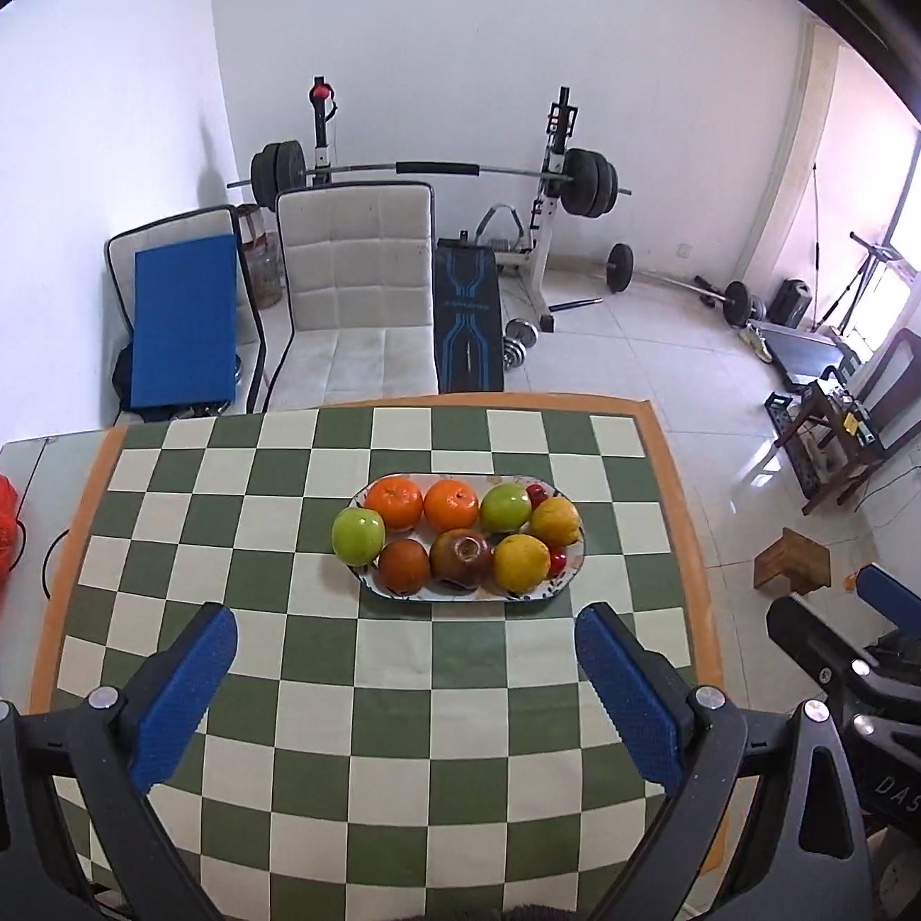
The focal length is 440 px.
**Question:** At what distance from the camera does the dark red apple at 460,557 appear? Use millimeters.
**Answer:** about 428 millimeters

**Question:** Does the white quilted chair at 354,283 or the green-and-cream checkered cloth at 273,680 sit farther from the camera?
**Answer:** the white quilted chair

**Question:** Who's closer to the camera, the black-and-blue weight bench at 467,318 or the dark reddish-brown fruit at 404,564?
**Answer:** the dark reddish-brown fruit

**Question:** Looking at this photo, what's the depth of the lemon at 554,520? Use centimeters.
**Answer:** about 44.8 centimeters

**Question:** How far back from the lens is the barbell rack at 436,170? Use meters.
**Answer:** about 1.421 meters

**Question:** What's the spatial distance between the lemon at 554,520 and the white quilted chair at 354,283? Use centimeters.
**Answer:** about 90.1 centimeters

